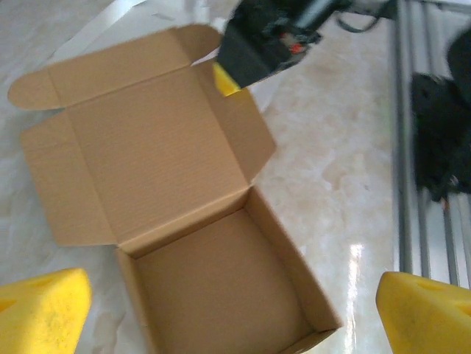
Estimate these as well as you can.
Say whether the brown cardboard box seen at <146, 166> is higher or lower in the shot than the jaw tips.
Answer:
Higher
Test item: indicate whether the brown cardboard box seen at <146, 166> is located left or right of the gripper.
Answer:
Left
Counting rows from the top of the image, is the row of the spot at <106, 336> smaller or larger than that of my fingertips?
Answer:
Larger
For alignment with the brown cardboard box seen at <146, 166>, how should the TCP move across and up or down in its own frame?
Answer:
Left by 8.8 centimetres, down by 4.5 centimetres
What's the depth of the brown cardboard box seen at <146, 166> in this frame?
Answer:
Roughly 29.3 centimetres
